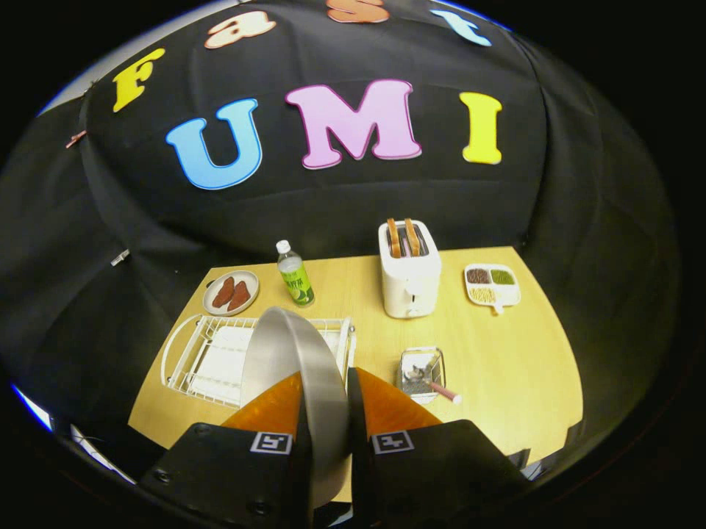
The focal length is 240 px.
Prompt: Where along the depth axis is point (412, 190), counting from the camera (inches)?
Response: Looks like 27.3 in.

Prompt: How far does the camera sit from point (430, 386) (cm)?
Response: Roughly 35.4 cm from the viewpoint.

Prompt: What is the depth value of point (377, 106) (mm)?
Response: Maybe 518 mm.

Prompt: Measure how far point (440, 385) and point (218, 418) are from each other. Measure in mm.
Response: The distance is about 455 mm.

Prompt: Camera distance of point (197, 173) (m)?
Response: I'd estimate 0.598 m.

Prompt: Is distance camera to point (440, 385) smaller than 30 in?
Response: yes

